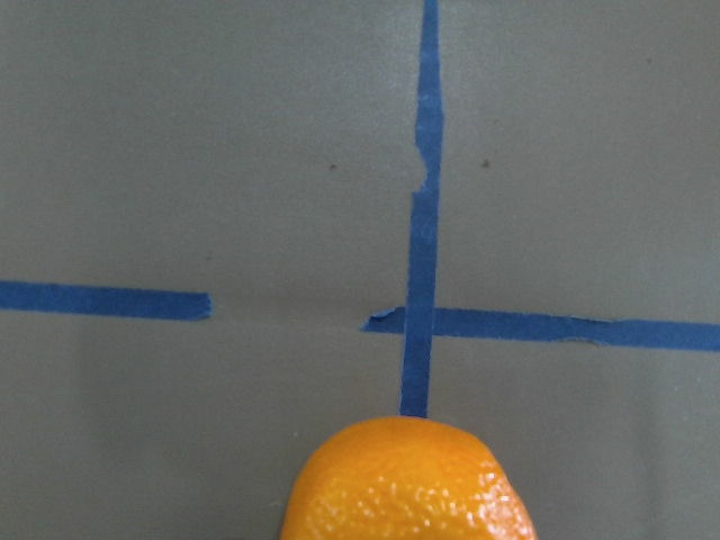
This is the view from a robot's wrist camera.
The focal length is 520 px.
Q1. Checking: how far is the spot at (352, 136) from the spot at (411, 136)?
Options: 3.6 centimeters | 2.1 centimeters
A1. 2.1 centimeters

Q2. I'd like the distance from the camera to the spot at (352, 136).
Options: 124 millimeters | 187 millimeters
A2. 187 millimeters

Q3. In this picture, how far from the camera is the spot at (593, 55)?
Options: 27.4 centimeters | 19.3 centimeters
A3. 19.3 centimeters

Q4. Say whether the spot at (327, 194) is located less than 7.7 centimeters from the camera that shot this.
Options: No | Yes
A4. No

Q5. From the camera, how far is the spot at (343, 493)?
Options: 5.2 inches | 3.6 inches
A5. 5.2 inches

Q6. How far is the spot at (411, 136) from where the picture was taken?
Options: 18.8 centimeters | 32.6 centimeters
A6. 18.8 centimeters

